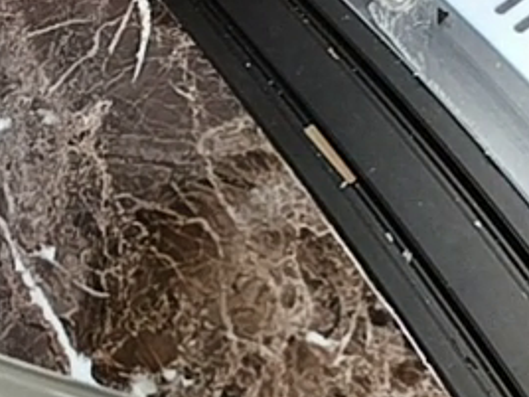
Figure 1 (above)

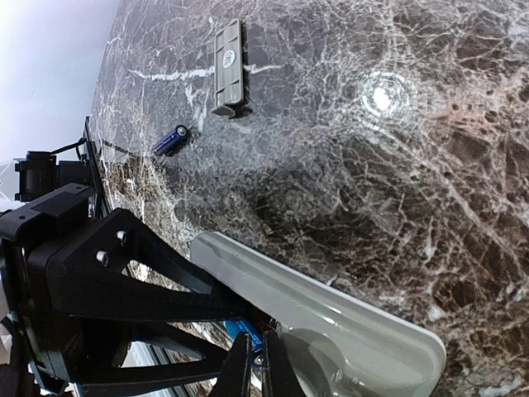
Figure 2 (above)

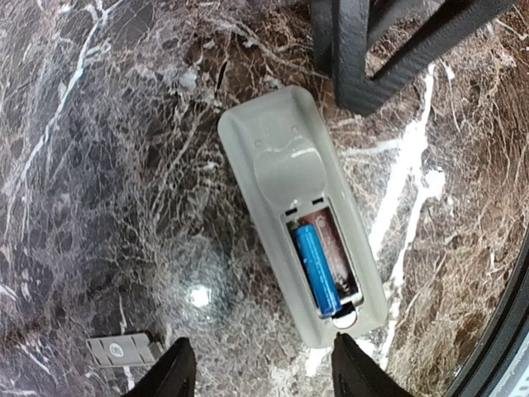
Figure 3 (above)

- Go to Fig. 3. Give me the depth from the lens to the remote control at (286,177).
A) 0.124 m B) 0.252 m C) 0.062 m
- A
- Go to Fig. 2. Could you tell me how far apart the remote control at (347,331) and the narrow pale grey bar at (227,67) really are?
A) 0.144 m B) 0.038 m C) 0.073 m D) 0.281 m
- A
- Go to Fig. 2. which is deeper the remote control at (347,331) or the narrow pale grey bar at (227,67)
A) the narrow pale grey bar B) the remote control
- A
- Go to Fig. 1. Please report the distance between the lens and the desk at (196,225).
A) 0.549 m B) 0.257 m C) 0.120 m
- B
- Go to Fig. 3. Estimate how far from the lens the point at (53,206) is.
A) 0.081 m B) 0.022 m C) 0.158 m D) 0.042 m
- C
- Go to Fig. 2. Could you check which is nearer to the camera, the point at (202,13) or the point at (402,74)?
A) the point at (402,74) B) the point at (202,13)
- A
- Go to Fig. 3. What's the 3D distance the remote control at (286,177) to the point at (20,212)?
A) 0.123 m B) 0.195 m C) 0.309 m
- B
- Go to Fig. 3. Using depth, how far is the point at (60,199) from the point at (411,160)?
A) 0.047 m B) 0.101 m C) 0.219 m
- C
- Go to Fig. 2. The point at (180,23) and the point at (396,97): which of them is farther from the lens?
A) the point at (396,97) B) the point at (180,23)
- B
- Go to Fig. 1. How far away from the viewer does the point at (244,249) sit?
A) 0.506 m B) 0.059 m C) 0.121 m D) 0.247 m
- D
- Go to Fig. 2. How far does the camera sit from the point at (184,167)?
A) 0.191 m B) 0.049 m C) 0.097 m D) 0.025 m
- A
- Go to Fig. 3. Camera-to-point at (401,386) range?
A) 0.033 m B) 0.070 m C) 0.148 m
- C
